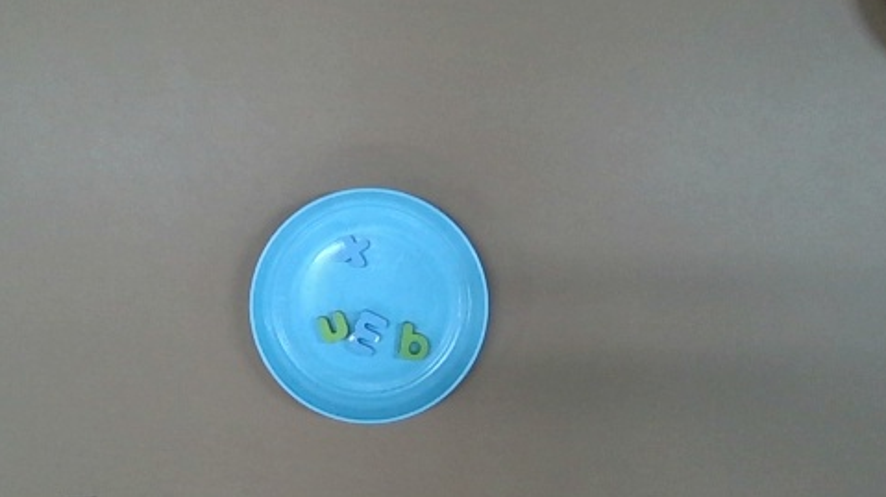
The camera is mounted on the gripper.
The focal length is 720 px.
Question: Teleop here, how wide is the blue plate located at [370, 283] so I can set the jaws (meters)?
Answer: Around 0.199 meters.

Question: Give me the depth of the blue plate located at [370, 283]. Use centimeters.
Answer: Around 61.9 centimeters.

